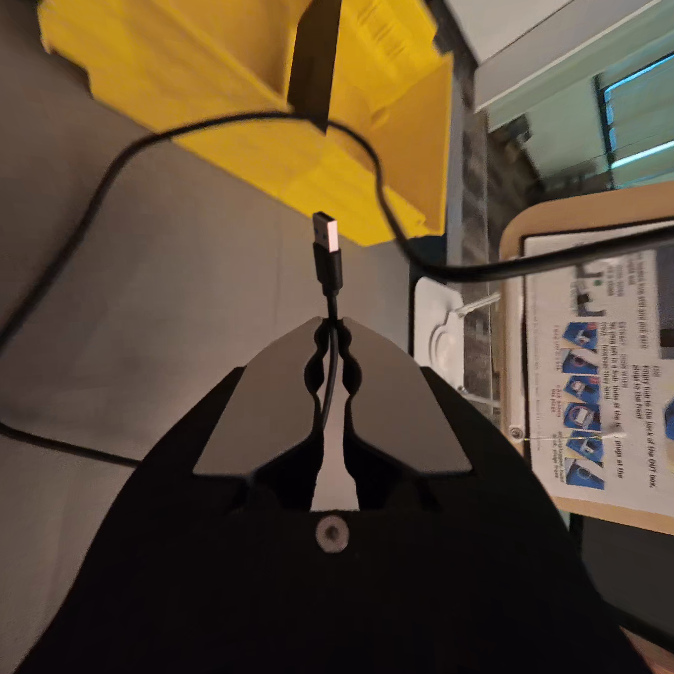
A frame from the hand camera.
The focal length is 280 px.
the big yellow plastic bin at <226, 91> camera distance - 0.161 m
which farther pixel <262, 307> vs pixel <246, 428> - pixel <262, 307>
range pixel <262, 307> to the big yellow plastic bin at <226, 91> - 0.151 m
pixel <397, 480> observed depth - 0.065 m
pixel <249, 348> distance from viewpoint - 0.252 m
depth of pixel <24, 553> - 0.157 m
nearer of pixel <457, 147> and pixel <100, 334> - pixel <100, 334>
